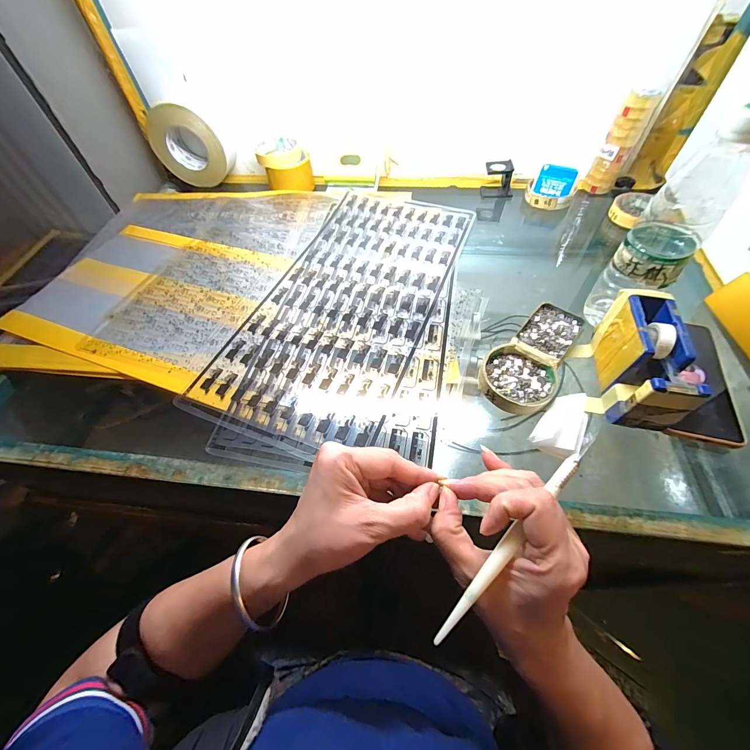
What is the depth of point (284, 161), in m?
0.630
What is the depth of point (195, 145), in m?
0.620
